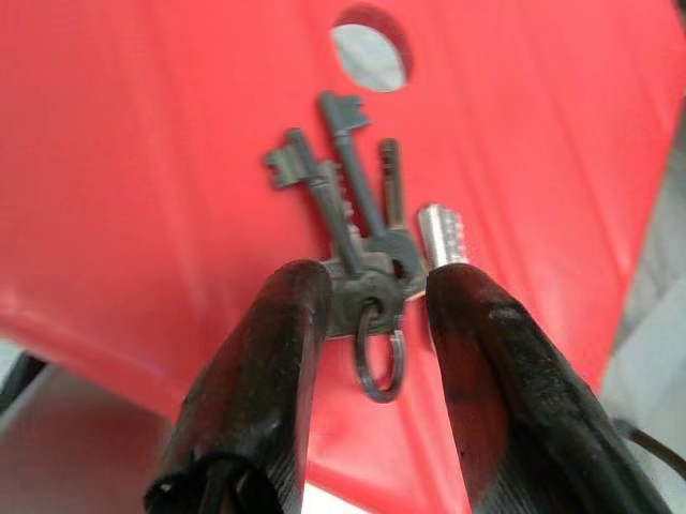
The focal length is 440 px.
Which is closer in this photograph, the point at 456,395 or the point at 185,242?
the point at 456,395

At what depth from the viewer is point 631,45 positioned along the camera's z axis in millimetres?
190

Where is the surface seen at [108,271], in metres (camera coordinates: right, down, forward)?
(-0.057, 0.004, 0.105)

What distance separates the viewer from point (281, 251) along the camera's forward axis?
0.122 m

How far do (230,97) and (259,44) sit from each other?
2.1 centimetres

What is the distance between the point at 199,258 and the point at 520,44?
0.147 meters

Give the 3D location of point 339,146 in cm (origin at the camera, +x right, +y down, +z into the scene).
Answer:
(-0.1, -3.2, 12.9)

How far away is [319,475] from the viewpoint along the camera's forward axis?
0.371ft

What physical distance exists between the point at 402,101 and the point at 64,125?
3.95 inches

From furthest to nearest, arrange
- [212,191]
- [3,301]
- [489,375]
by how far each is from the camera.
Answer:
[212,191], [3,301], [489,375]

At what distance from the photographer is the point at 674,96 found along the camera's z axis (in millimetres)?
195

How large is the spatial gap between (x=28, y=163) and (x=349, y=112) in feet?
0.283

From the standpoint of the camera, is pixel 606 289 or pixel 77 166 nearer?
pixel 77 166

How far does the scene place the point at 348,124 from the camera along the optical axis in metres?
0.131

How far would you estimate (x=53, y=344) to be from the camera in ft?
0.327

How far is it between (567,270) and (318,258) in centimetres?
9.9

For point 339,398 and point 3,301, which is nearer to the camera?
point 3,301

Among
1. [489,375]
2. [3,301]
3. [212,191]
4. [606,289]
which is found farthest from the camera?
[606,289]

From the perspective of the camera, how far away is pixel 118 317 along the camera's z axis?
0.104 meters

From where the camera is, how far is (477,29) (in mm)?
162

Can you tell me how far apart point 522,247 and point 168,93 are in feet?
0.416

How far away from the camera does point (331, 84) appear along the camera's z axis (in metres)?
0.136

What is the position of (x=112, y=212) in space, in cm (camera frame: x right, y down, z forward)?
(-5.8, -1.0, 10.7)
